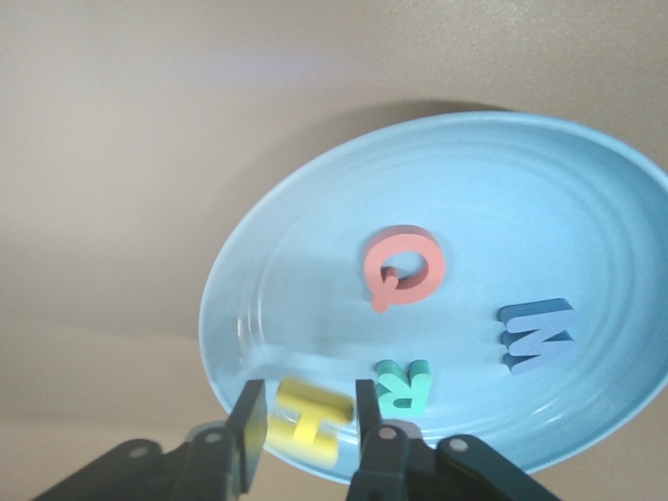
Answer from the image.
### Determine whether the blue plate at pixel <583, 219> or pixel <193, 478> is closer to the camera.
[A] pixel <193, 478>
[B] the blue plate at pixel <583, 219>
[A] pixel <193, 478>

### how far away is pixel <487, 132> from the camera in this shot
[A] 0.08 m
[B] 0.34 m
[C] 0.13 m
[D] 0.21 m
[C] 0.13 m

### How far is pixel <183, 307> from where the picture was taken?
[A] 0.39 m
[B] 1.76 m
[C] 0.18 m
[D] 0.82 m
[C] 0.18 m

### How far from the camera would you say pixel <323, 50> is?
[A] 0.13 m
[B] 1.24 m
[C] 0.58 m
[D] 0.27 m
[A] 0.13 m

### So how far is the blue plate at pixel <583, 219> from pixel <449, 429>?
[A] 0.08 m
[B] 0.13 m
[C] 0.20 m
[B] 0.13 m

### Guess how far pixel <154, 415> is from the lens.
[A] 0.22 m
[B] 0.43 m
[A] 0.22 m

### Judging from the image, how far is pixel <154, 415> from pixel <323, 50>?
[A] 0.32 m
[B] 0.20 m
[B] 0.20 m

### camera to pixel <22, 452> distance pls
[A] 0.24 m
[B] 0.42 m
[A] 0.24 m

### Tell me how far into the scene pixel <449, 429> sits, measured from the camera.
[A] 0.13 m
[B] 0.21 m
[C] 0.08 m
[B] 0.21 m

